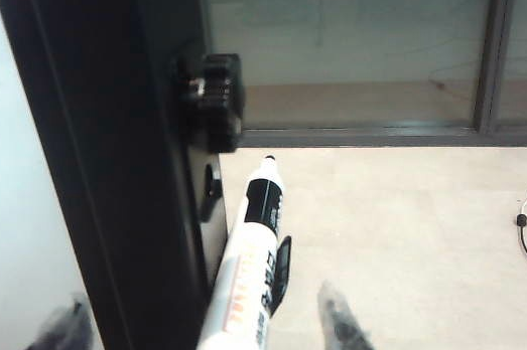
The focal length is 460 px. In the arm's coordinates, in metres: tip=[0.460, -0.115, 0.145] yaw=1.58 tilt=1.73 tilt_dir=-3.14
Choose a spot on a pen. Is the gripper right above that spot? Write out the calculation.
Pen: at (248, 286)
Where the gripper would land: (208, 333)
Error right in the picture ≈ 0.008 m
Error up in the picture ≈ 0.014 m
Picture right, in the arm's axes = (cos(yaw), sin(yaw)) = (cos(1.58), sin(1.58)) = (-0.009, 1.000)
Picture up, in the arm's axes = (-sin(yaw), cos(yaw)) = (-1.000, -0.009)
Move = error right × picture right + error up × picture up = 0.008 × (-0.009, 1.000) + 0.014 × (-1.000, -0.009) = (-0.014, 0.008) m
New position = tip + move = (0.460, -0.115) + (-0.014, 0.008) = (0.446, -0.107) m
Distance to move = √((-0.014)² + 0.008²) = 0.016 m
Lined up (within 0.02 m)? 0.016 < 0.02, so yes
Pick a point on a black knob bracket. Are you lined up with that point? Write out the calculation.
Black knob bracket: at (214, 99)
Where the gripper would land: (208, 333)
Error right in the picture ≈ 0.004 m
Error up in the picture ≈ 0.017 m
Picture right, in the arm's axes = (cos(yaw), sin(yaw)) = (cos(1.58), sin(1.58)) = (-0.009, 1.000)
Picture up, in the arm's axes = (-sin(yaw), cos(yaw)) = (-1.000, -0.009)
Move = error right × picture right + error up × picture up = 0.004 × (-0.009, 1.000) + 0.017 × (-1.000, -0.009) = (-0.017, 0.004) m
New position = tip + move = (0.460, -0.115) + (-0.017, 0.004) = (0.443, -0.111) m
Distance to move = √((-0.017)² + 0.004²) = 0.017 m
Lined up (within 0.02 m)? 0.017 < 0.02, so yes
